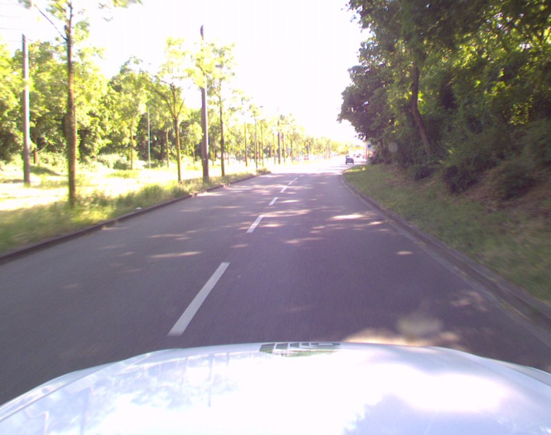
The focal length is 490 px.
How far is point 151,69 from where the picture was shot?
19.8m

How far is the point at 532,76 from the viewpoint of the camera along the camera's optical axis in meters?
16.3

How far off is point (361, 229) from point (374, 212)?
3162 millimetres

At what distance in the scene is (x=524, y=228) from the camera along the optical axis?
7.46m

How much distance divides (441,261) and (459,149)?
8626mm

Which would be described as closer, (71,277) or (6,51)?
(71,277)

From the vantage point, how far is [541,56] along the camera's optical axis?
1551cm

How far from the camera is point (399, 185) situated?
62.9 ft

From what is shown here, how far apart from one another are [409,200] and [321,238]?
5.02 meters

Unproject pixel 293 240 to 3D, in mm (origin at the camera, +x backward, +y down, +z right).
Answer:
(-9208, 387, 354)

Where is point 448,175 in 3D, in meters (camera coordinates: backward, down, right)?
(-13.11, -1.15, 4.71)

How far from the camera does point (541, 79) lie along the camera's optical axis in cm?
1598

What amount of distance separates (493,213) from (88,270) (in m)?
7.07

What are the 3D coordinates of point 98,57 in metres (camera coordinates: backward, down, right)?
(-32.69, -10.72, -11.81)

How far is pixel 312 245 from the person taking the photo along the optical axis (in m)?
8.72

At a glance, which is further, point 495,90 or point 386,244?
point 495,90

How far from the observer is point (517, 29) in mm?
8471

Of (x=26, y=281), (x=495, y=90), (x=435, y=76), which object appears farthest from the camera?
(x=435, y=76)

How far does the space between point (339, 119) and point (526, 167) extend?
42053 millimetres

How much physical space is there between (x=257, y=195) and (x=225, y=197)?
1.54m

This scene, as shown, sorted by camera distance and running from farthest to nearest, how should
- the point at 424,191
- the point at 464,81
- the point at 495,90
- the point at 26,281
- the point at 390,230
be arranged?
1. the point at 495,90
2. the point at 424,191
3. the point at 464,81
4. the point at 390,230
5. the point at 26,281

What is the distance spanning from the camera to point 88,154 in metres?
63.1

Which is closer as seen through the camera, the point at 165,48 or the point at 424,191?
the point at 424,191
